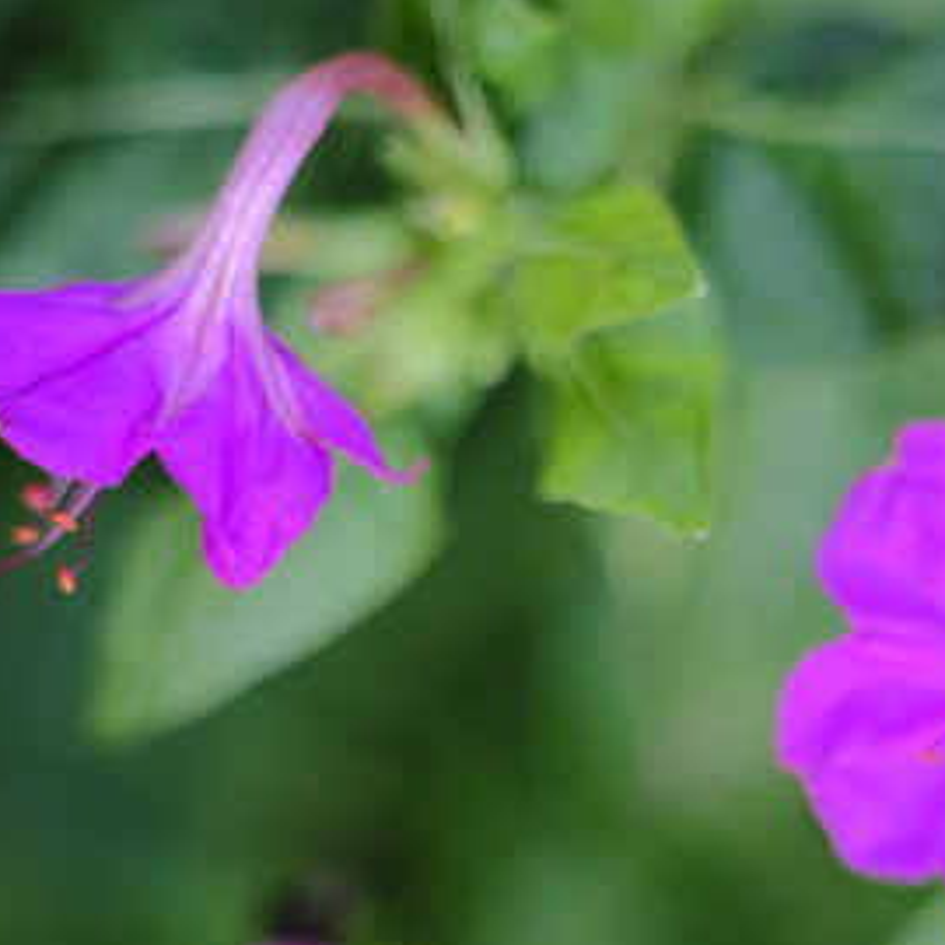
Depth reading at the flower petal seen at column 243, row 470? A rough figure will do. 14 centimeters
